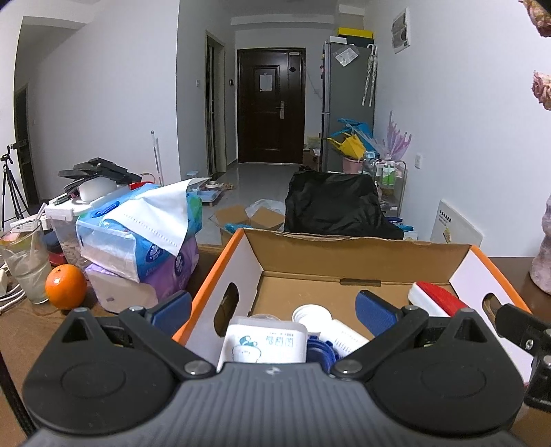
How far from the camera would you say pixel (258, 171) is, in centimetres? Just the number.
392
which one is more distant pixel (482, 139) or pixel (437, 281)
pixel (482, 139)
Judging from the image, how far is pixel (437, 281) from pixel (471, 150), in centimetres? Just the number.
96
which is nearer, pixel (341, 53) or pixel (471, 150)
pixel (471, 150)
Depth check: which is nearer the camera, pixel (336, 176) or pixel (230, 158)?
pixel (336, 176)
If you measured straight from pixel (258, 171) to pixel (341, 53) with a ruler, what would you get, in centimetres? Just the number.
220
